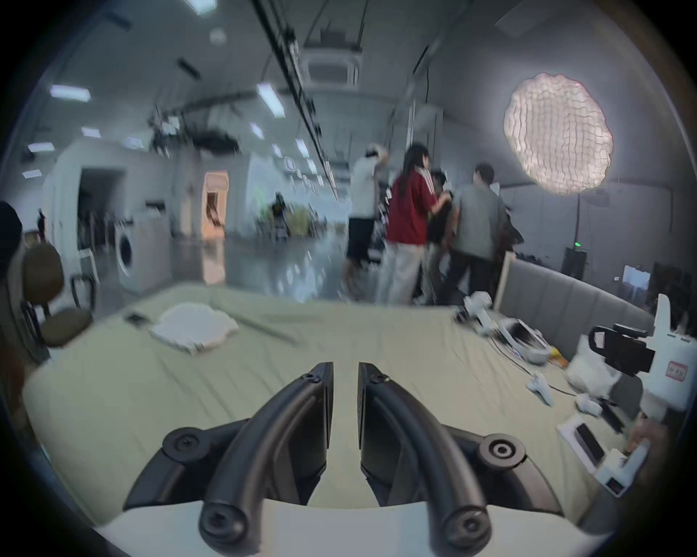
Measured from the camera, pixel (349, 421) is thirty-six centimetres away.
Pixel (290, 213) lies at roughly six hundred forty-six centimetres from the camera.
The distance between the camera and pixel (174, 269) comes out to two hundred fifty-five centimetres.
The distance separating pixel (454, 176) and pixel (174, 269) is roughly seven hundred seventy-four centimetres.
Along the camera's viewing axis, pixel (454, 176) is five hundred sixty-four centimetres out.
The depth of pixel (284, 136) is five hundred fifty-seven centimetres.
The distance between the camera and pixel (371, 343) comes out to sixty-seven centimetres.
The 3D distance between pixel (468, 143) and pixel (290, 213) comes to six hundred fifty-two centimetres.
